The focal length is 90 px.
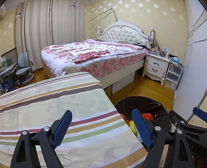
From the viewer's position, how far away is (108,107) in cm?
24.9

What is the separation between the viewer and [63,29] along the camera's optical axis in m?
2.221

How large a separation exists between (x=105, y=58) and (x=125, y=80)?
684 mm

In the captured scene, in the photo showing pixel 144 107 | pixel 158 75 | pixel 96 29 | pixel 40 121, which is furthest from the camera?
pixel 96 29

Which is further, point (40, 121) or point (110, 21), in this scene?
point (110, 21)

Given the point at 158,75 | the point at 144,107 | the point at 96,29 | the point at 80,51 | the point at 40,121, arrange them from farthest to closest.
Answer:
the point at 96,29
the point at 158,75
the point at 80,51
the point at 144,107
the point at 40,121

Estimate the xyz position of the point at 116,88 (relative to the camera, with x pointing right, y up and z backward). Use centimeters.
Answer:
(19.2, -6.5, -129.2)

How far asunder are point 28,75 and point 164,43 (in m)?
3.539

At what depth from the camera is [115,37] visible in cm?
226.1

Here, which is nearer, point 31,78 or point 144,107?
point 144,107

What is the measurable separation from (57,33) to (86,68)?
8.035 ft

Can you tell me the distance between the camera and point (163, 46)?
1.540 m

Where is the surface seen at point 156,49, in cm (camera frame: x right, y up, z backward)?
(120.5, 79.7, -158.2)

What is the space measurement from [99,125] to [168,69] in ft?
5.947

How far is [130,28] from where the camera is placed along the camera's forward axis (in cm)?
187.6

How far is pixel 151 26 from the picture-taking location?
4.997ft

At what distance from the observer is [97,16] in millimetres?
2426

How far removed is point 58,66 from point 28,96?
400 mm

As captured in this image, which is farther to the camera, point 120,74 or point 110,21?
point 110,21

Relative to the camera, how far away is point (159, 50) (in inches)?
61.19

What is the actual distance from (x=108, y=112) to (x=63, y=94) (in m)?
0.173

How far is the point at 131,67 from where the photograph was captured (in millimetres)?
1318

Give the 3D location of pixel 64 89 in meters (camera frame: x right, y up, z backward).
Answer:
(-0.158, -0.020, -0.323)
